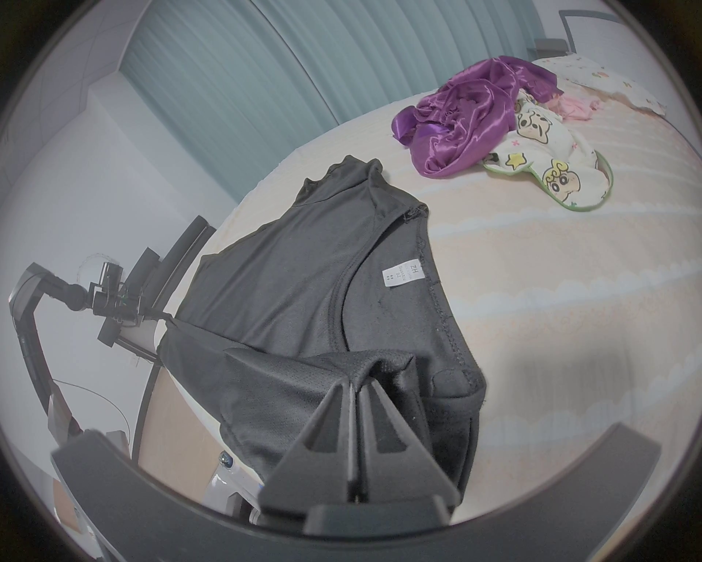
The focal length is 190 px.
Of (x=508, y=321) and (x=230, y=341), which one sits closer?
(x=508, y=321)

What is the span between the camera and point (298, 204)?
335 millimetres

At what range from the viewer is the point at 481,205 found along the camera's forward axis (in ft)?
0.497

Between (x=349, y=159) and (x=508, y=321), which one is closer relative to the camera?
(x=508, y=321)

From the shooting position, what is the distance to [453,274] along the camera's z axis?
0.433 feet

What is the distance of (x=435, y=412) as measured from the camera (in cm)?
8.4

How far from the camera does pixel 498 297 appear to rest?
106 mm

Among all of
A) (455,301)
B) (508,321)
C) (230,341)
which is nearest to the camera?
(508,321)

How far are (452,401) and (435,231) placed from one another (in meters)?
0.138

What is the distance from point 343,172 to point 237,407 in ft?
1.301

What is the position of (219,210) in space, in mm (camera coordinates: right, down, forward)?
(-1636, -886, 2002)

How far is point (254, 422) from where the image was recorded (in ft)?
0.422

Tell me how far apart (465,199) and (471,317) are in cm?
12.6

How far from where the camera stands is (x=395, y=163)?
28.0 centimetres

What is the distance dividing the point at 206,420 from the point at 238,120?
218.4 cm

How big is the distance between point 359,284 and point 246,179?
2393mm

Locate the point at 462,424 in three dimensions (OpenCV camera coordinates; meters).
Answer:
(0.058, 0.073, 0.074)

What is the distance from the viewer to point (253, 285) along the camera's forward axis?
0.251m

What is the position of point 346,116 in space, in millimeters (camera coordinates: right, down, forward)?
(-33, -1247, 1154)

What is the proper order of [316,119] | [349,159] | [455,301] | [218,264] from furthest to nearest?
[316,119] > [218,264] > [349,159] > [455,301]

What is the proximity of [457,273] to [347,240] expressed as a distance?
12.1 cm

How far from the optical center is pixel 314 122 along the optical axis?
4.045 ft

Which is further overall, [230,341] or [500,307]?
[230,341]
